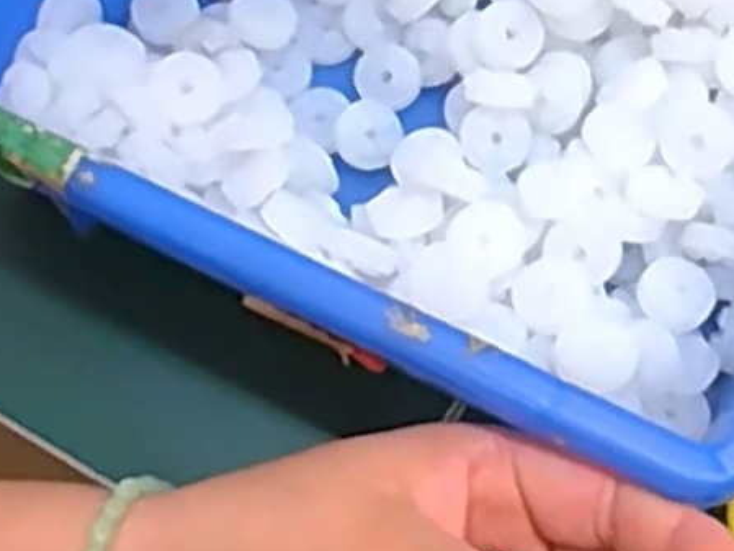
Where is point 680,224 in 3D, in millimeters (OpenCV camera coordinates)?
(88, -14, 316)

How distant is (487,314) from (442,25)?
0.106 meters

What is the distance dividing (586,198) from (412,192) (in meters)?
0.048

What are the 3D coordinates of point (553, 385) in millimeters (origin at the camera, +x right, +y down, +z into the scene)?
(44, 25, 265)

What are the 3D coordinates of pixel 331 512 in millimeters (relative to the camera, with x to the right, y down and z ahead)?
(-7, 52, 256)

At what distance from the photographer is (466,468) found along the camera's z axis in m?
0.272

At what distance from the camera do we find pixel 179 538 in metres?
0.266

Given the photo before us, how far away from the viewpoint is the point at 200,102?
33.8cm

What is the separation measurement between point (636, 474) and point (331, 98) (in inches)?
6.47

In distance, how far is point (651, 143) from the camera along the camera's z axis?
0.326 meters

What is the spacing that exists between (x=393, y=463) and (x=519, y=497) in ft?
0.100

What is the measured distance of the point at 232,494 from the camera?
27.1 cm

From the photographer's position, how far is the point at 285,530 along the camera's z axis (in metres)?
0.257

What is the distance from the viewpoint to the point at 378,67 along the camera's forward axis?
0.365 m

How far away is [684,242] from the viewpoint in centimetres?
31.9

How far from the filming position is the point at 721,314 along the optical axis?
1.041 ft

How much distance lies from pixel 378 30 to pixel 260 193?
7.9 centimetres
